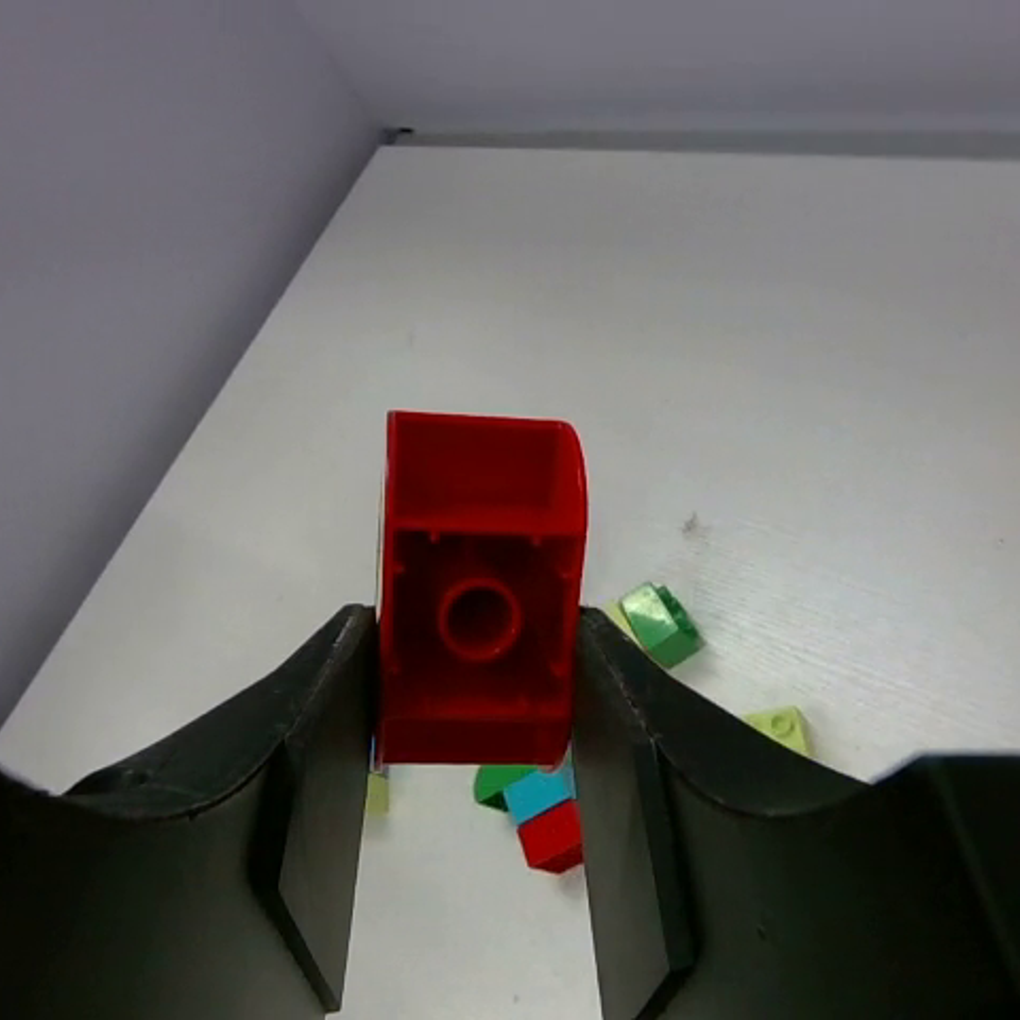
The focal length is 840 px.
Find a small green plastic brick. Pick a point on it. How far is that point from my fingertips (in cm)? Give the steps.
Where the fingertips would meet: at (471, 624), depth ≈ 14.9 cm
Small green plastic brick: at (664, 627), depth ≈ 39.8 cm
Forward = object depth − fingertip depth = 39.8 − 14.9 = 24.9 cm
Right of the fingertips ≈ 9.2 cm
Down from the fingertips ≈ 3.7 cm
Straight-line distance = √(forward² + right² + down²) = √(24.9² + 9.2² + 3.7²) = 26.8 cm
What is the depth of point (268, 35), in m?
0.735
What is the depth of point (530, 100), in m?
0.681
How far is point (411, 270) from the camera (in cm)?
68.6
